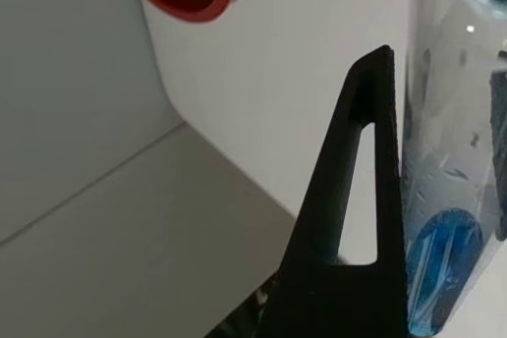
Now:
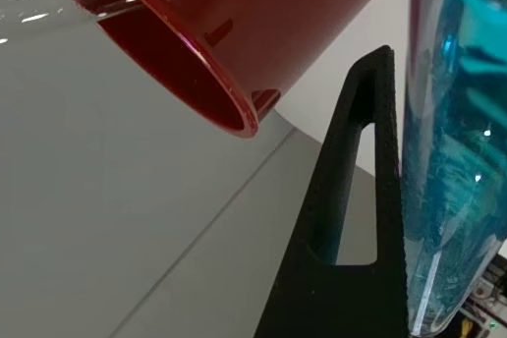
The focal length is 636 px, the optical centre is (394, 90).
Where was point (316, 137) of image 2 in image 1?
[207, 135]
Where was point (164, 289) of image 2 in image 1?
out of view
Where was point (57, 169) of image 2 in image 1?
out of view
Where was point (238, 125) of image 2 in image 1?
[197, 10]
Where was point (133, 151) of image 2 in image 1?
out of view
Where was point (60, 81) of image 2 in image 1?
out of view
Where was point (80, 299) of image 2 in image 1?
out of view
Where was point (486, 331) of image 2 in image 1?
out of view
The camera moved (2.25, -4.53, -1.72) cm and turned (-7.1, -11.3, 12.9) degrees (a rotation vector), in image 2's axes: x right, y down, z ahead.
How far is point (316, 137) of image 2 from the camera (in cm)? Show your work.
Same point in image 1: (207, 135)
Lens distortion: small
Without the rotation = (207, 135) rotated by (7.1, 11.3, -12.9) degrees = (342, 82)
Shift in y = 82 - 137 = -55 px
Pixels from centre = 82 - 90 = -8 px
Depth = (focal length × move down - pixels from centre × move ahead) / shift = (636 × (-4.53) - (-8) × (-1.72)) / (-55) = (-2881.08 - 13.76) / (-55) = -2894.84 / (-55) = 52.6 cm
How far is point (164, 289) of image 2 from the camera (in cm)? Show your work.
Same point in image 1: out of view, so can't triangulate
Depth by eye ≈ 54.0 cm
